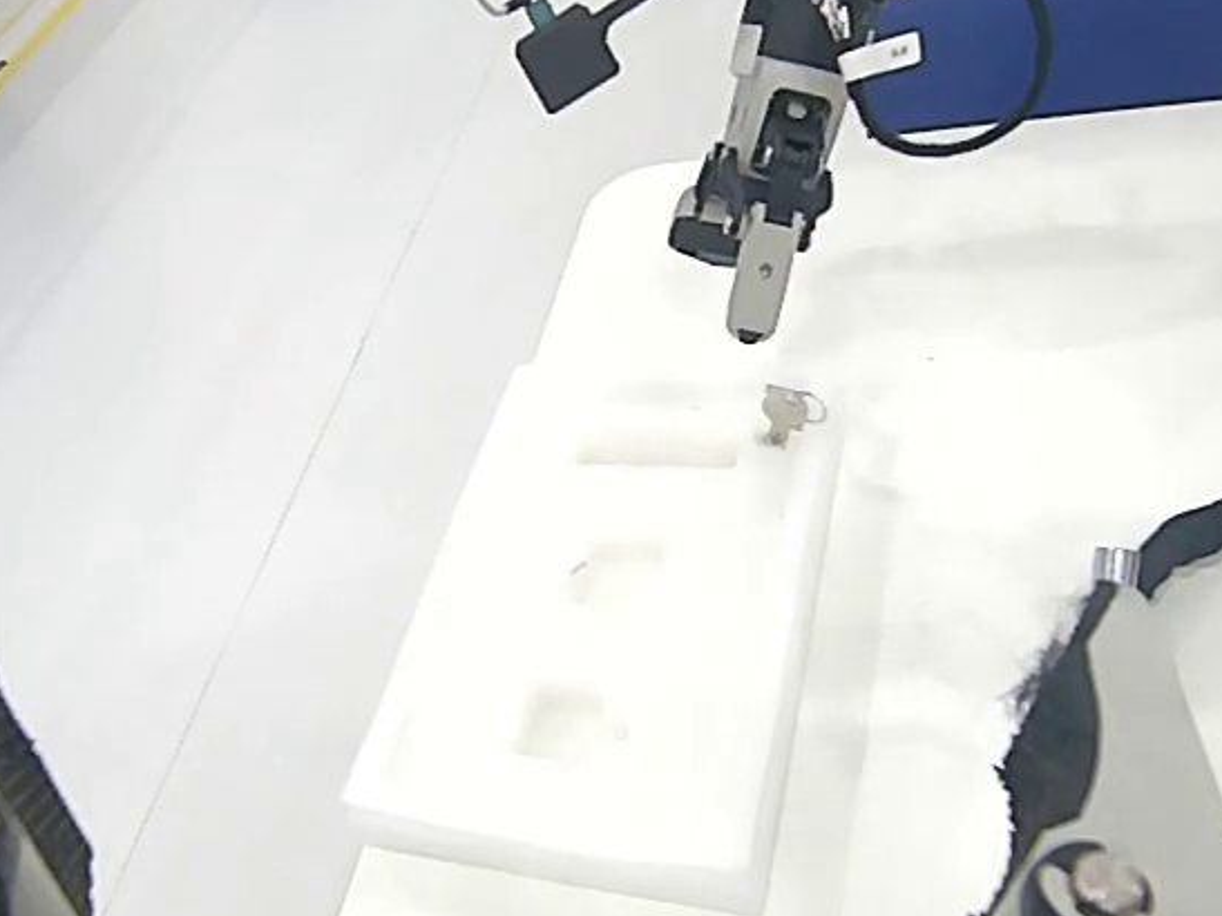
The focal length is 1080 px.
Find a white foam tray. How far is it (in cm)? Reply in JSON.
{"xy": [599, 666], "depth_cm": 53.3}
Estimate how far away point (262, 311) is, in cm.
199.1
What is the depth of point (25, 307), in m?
2.292
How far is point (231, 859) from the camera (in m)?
1.304
